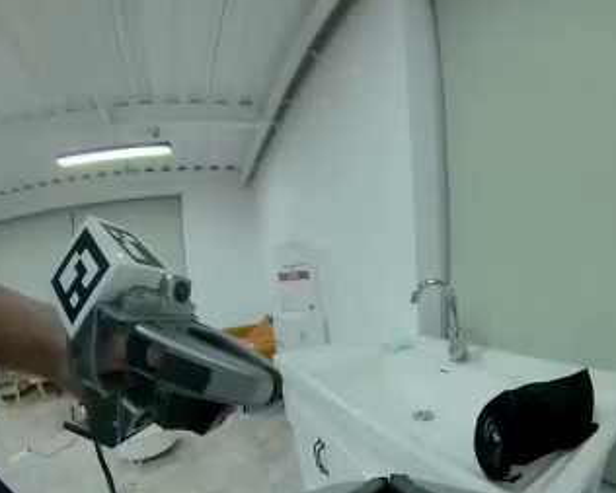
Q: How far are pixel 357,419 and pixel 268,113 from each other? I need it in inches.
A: 108.1 inches.
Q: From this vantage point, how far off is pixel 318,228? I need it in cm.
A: 191.8 centimetres.
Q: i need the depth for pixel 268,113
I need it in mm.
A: 2726 millimetres.
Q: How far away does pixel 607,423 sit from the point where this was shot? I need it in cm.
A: 24.9 centimetres.
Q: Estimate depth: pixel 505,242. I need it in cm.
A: 79.8 centimetres.
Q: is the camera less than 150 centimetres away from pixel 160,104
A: No.
